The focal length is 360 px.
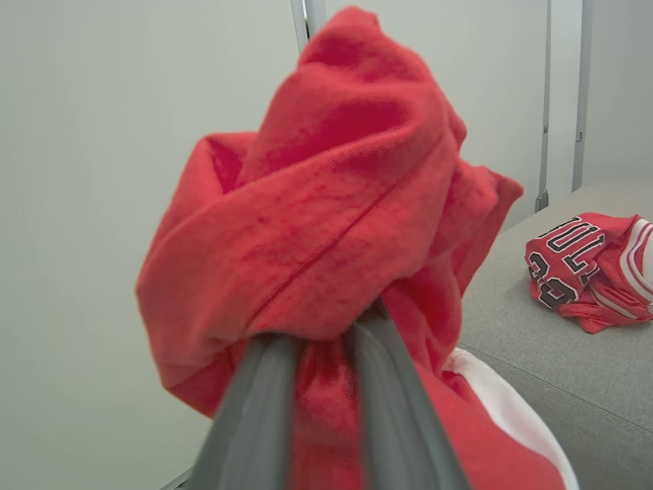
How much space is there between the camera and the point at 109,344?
564 mm

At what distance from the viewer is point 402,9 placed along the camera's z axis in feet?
2.558

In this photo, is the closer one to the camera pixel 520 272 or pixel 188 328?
pixel 188 328

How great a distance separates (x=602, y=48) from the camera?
104.6 centimetres

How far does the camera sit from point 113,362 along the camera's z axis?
0.574 m

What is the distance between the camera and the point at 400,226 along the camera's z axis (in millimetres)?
72

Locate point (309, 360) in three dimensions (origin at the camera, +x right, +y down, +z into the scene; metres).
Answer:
(-0.004, 0.025, 0.075)

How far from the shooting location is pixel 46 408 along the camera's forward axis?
525 millimetres

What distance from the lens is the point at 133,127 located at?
525mm

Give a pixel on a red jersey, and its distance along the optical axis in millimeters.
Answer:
[586, 267], 435 millimeters

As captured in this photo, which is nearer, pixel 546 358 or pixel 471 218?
pixel 471 218

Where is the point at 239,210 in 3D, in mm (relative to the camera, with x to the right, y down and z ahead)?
(-18, -7, 73)

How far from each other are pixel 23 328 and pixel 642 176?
146.3cm

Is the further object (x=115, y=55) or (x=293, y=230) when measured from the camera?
(x=115, y=55)

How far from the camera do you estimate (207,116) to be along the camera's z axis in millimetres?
588

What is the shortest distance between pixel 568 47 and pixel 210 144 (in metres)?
1.474

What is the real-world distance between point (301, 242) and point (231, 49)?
0.634 meters
